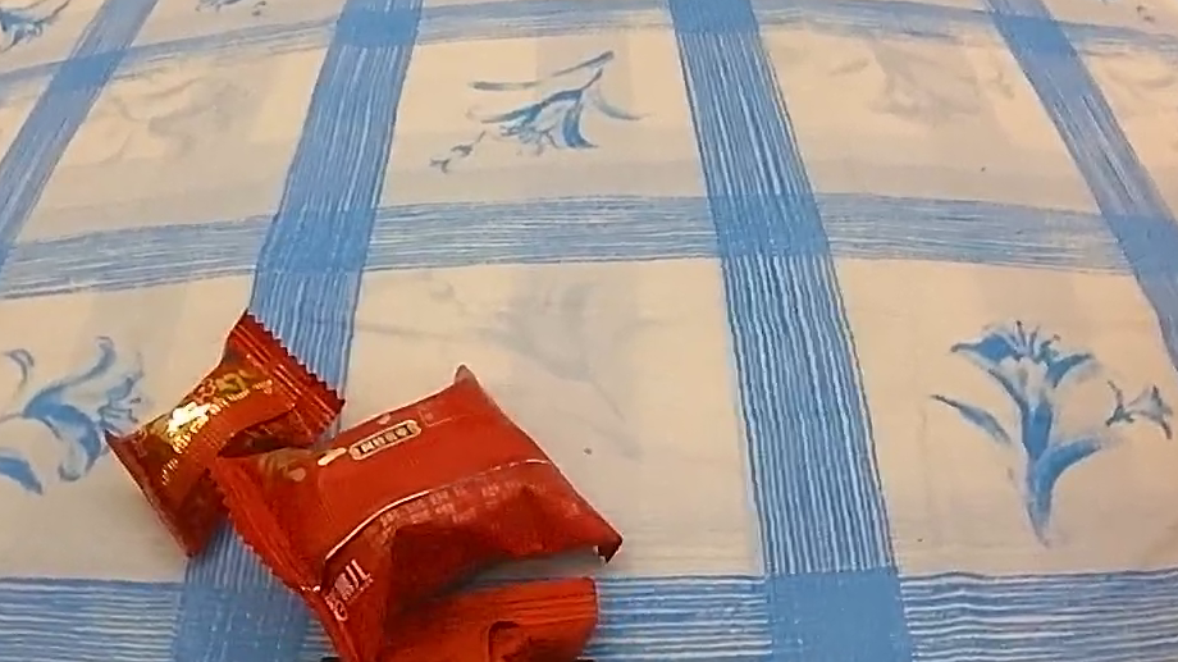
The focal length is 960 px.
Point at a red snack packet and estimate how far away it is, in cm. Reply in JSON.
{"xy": [434, 489], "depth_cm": 17.1}
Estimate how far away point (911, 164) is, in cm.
24.2
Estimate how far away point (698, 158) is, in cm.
25.2
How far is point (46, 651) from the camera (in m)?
0.19
